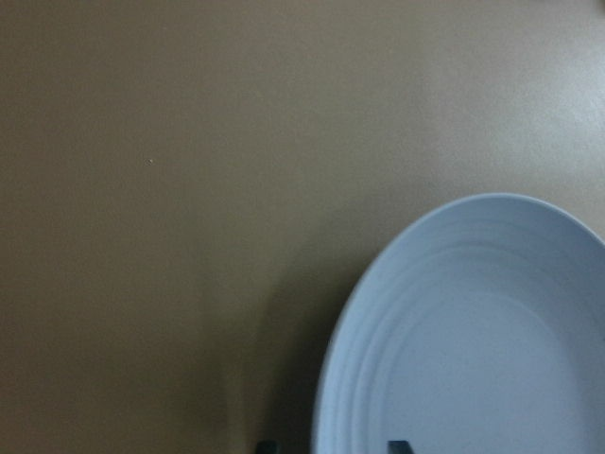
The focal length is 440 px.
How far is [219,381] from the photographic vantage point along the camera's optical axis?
0.571ft

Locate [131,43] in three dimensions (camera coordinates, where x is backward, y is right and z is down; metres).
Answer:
(-0.189, -0.074, -0.080)

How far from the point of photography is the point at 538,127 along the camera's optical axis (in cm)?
28.6

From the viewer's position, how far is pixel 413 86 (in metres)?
0.249

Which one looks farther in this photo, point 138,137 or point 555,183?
point 555,183

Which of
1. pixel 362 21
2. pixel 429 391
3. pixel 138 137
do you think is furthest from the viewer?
pixel 362 21

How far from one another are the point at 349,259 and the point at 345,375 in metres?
0.054

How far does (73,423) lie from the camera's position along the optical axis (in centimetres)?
15.2

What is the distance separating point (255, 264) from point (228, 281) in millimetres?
14

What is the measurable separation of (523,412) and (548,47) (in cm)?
24.6

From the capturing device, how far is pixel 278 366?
18.4 centimetres

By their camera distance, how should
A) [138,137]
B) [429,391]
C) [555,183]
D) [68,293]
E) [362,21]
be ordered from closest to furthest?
[68,293], [138,137], [429,391], [362,21], [555,183]

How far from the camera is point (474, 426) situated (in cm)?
21.4

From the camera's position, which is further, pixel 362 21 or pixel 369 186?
pixel 362 21

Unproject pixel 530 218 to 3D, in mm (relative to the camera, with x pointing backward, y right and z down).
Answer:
(-224, 116, -6)

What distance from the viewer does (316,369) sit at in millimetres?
191

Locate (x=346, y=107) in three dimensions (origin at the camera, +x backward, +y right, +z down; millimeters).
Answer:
(-227, 22, -63)

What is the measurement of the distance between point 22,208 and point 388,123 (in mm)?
174

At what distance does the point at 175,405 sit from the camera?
16.6 cm

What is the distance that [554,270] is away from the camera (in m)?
0.241

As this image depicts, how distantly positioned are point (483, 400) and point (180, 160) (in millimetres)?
185

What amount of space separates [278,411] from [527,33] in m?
0.295

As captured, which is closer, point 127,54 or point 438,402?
point 127,54
